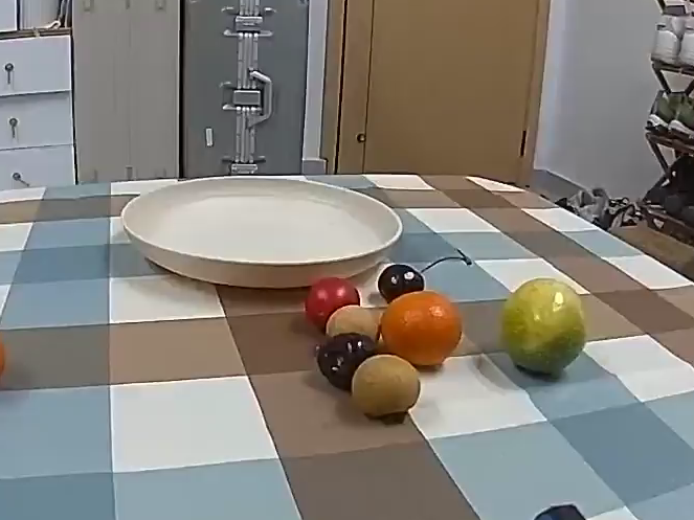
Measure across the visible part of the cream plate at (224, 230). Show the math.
Real span ≈ 23.2 cm
Edges: (126, 232), (400, 232)
Apparent span = 400 - 126 = 274 px
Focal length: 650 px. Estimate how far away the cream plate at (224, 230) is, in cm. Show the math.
Distance = focal length · real span / apparent span = 650 · 23.2 / 274 = 55.0 cm
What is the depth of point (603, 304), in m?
0.479
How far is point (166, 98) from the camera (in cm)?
204.5
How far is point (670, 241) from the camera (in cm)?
178.0
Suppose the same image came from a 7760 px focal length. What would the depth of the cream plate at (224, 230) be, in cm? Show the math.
Distance = focal length · real span / apparent span = 7760 · 23.2 / 274 = 657.1 cm
